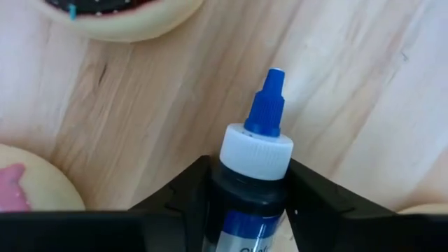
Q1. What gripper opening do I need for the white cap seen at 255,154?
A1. 0.6 inches

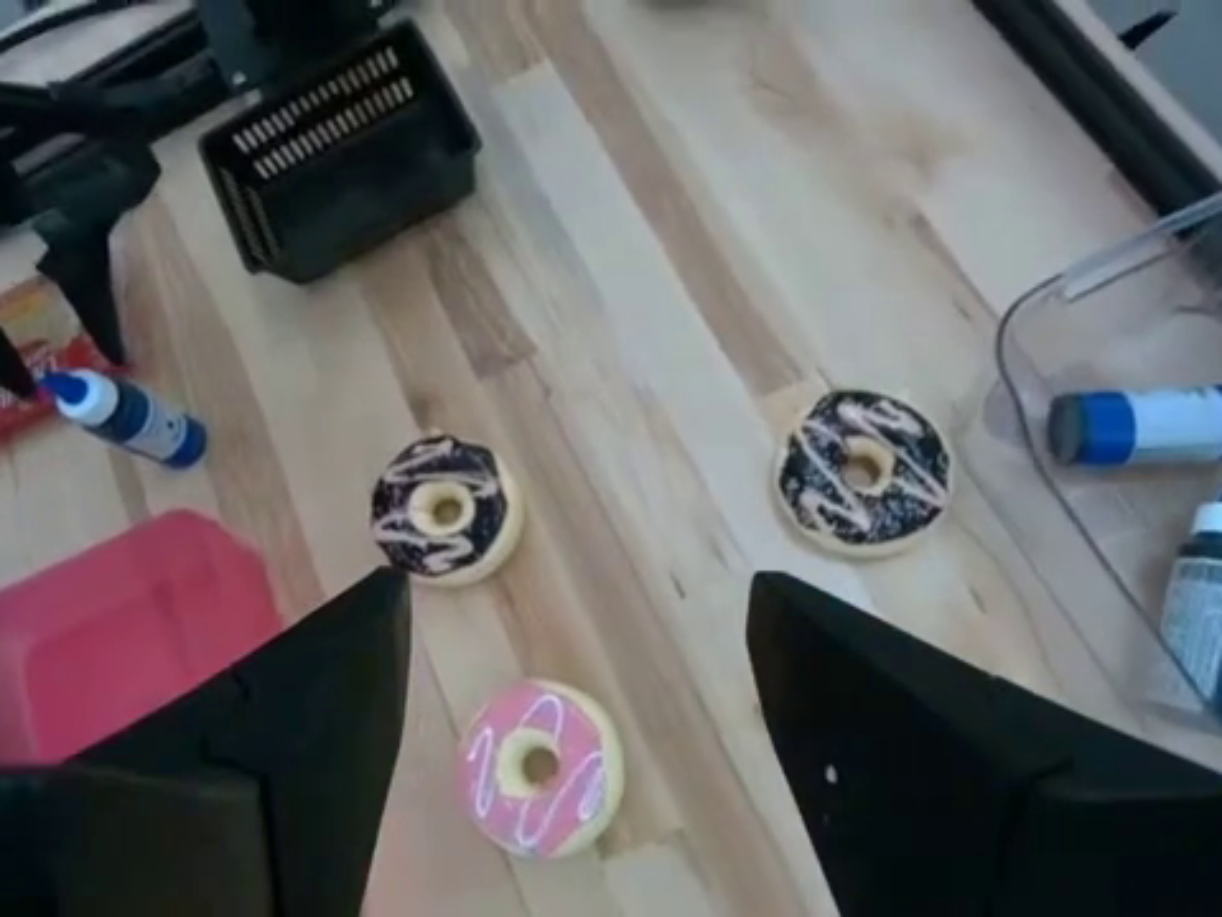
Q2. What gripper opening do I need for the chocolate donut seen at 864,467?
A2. 3.0 inches

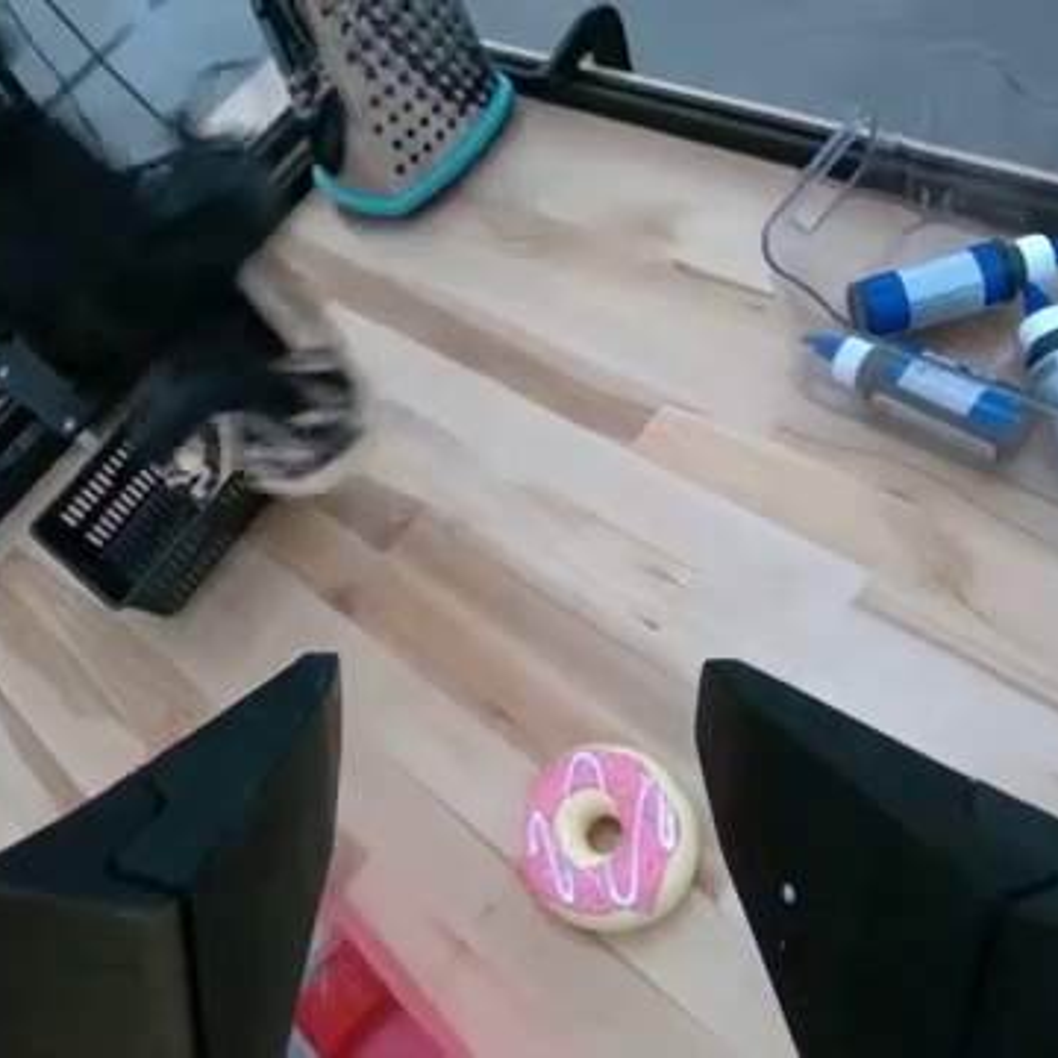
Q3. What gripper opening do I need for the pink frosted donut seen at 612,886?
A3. 3.0 inches

